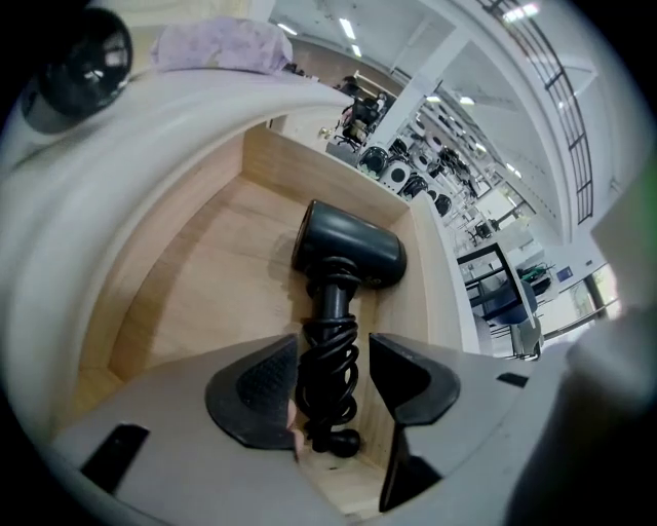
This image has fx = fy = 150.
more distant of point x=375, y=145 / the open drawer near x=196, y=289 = point x=375, y=145
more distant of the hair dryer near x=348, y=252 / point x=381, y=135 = point x=381, y=135
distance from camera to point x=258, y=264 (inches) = 6.1
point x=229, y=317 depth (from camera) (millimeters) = 119
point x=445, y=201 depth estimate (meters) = 2.169
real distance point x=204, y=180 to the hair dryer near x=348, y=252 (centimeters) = 18.0
